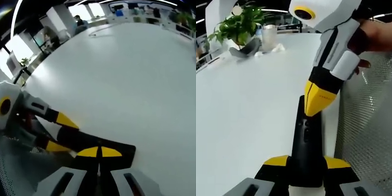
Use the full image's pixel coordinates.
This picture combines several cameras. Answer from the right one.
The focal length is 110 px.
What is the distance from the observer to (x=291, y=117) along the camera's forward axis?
0.174 meters

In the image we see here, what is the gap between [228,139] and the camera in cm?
14.6

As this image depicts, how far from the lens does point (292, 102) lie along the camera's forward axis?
0.660 feet

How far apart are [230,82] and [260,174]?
31.4cm

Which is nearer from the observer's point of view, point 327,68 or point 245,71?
point 327,68

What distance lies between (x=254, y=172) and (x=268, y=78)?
0.234 meters

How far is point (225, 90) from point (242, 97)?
0.304 ft

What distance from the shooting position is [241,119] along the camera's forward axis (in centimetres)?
18.0

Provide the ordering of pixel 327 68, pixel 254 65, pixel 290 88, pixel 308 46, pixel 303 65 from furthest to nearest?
pixel 308 46, pixel 254 65, pixel 303 65, pixel 290 88, pixel 327 68

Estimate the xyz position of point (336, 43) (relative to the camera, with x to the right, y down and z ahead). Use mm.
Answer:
(43, -59, 94)

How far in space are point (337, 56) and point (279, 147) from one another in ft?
0.438

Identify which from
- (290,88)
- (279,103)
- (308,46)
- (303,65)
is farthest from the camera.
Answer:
(308,46)

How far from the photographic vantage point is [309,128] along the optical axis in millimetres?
138

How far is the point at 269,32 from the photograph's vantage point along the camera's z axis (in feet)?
1.461

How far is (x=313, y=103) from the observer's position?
12.9 cm

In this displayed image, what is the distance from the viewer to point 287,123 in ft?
0.543

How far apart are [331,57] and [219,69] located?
55.2 cm

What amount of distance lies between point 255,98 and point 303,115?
0.391 ft

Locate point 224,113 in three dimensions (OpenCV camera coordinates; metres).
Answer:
(-0.155, 0.032, 0.194)

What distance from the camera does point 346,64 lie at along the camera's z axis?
8.7 centimetres

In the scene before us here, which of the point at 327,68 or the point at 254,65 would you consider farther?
the point at 254,65

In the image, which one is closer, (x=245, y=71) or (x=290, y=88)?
(x=290, y=88)

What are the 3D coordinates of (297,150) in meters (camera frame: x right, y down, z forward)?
(0.003, 0.065, 0.119)
